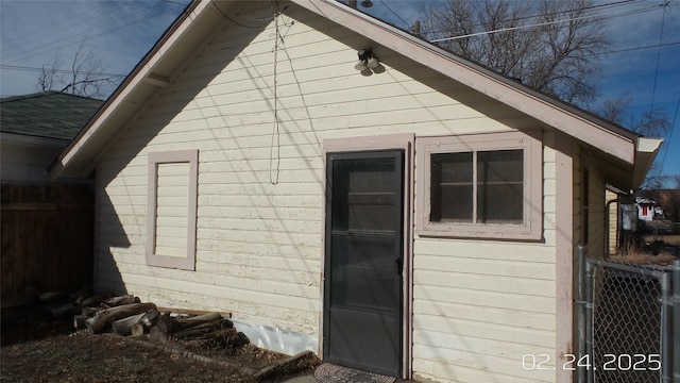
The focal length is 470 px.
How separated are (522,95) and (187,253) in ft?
16.8

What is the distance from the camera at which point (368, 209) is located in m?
5.42

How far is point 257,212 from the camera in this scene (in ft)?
20.6

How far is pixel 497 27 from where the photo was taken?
22047 millimetres

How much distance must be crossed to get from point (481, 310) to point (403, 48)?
279 cm

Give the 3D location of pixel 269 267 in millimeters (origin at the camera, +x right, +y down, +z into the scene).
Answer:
(-927, 997, 6168)

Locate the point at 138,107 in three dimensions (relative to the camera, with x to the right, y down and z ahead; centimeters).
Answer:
(-327, -135, 762)

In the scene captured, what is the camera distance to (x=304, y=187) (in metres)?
5.87

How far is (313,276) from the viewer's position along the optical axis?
18.9 feet

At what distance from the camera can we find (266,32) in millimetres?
6383

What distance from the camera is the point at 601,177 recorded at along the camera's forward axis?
8.88m

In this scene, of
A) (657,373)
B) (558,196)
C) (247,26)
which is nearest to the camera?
(558,196)

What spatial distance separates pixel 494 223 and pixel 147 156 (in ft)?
18.1

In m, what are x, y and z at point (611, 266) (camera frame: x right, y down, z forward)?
(2.10, 0.58, 3.64)

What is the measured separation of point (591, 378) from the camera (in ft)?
13.0

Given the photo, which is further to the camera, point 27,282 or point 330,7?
point 27,282

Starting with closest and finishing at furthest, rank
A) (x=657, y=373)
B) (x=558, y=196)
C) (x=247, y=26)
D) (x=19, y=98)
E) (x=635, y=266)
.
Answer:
(x=635, y=266), (x=558, y=196), (x=657, y=373), (x=247, y=26), (x=19, y=98)

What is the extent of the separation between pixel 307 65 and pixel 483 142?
247cm

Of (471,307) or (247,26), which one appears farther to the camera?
(247,26)

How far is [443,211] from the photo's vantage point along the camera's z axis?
16.4 ft

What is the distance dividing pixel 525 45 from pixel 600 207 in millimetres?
14833

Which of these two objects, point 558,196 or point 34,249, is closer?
point 558,196

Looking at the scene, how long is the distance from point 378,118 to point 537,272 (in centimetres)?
234
